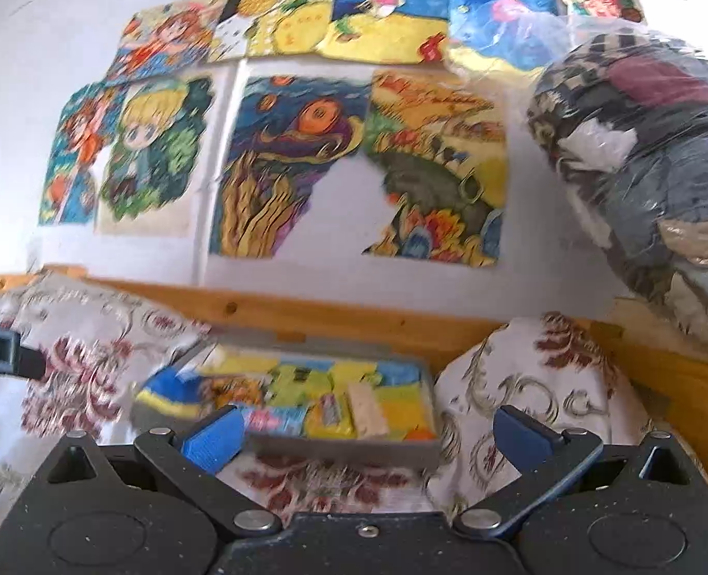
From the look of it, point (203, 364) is 22 inches from the camera.
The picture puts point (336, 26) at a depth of 26 inches.
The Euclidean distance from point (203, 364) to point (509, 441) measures 21 inches.
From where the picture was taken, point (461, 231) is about 26 inches away.
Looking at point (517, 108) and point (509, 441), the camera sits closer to point (509, 441).
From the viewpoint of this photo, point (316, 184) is 27 inches away.
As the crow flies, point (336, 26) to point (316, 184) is 14 inches.
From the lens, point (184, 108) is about 28 inches away.
